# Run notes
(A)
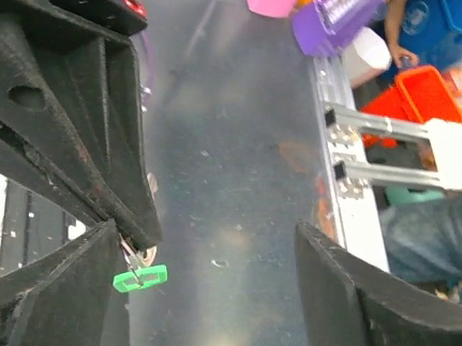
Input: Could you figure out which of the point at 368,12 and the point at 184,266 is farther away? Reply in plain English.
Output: The point at 368,12 sits farther back.
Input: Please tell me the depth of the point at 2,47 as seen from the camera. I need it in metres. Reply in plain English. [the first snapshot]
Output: Looks like 0.092m.
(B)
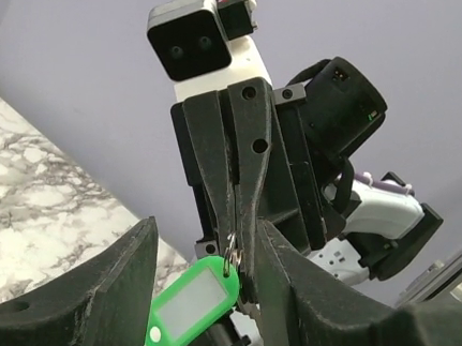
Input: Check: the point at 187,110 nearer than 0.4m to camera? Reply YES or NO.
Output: YES
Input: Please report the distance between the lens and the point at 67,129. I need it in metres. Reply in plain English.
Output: 0.949m or so.
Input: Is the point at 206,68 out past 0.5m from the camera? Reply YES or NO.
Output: NO
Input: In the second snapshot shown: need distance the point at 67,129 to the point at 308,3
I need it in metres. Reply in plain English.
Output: That's roughly 0.587m.
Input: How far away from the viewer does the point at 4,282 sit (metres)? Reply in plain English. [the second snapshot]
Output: 0.583m, roughly.
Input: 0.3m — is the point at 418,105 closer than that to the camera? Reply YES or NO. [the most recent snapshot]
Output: NO
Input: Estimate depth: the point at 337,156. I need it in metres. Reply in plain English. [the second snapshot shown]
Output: The depth is 0.328m.
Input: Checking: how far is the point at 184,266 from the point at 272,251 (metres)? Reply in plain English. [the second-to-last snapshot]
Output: Somewhere around 0.151m.
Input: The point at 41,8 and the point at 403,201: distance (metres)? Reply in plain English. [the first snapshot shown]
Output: About 1.290m.
